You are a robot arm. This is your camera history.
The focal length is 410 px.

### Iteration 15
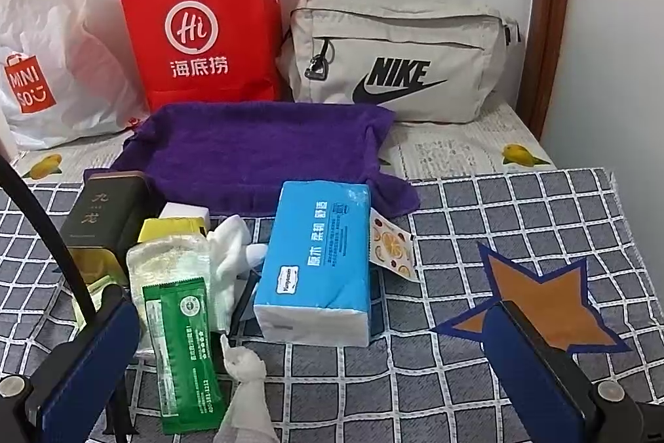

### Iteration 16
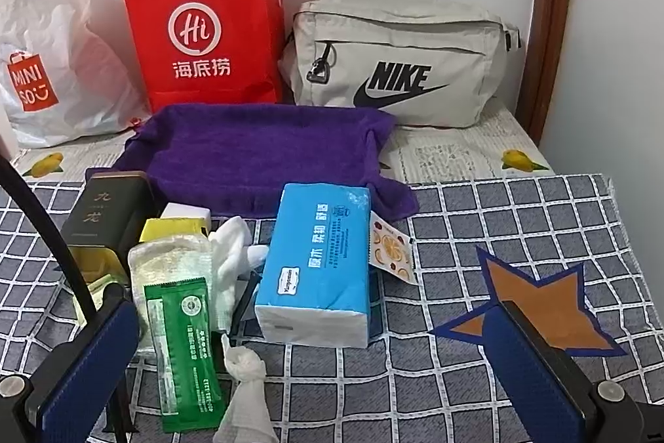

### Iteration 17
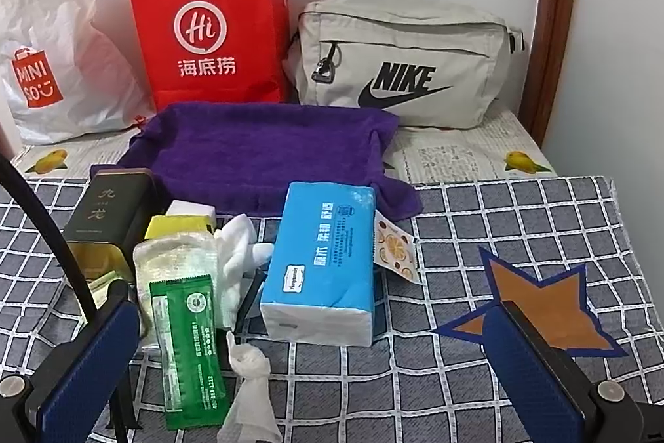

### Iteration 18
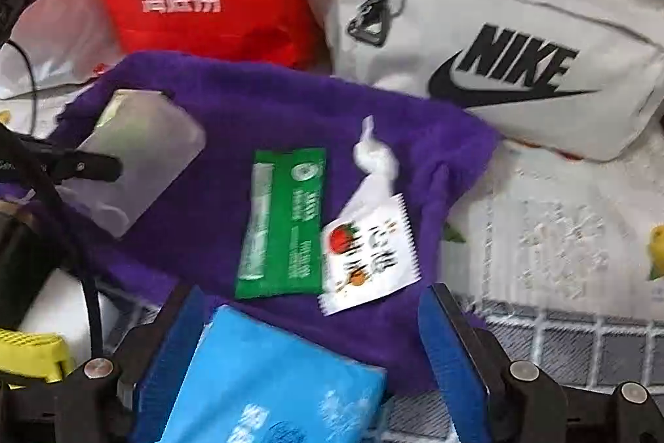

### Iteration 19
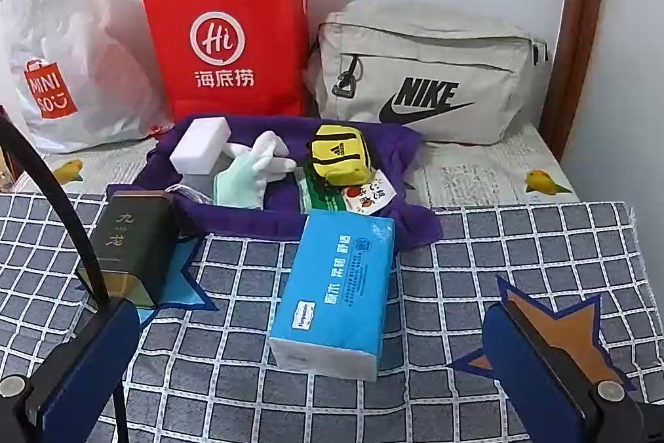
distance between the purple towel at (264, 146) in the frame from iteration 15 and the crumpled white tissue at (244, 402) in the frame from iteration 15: 36 cm
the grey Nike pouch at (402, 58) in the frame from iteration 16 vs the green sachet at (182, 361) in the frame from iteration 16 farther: the grey Nike pouch
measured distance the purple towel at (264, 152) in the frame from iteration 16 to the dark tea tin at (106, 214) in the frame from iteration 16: 24 cm
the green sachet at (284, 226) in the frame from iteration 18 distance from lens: 27 cm
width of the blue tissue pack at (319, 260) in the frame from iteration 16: 9 cm
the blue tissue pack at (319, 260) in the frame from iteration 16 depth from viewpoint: 33 cm
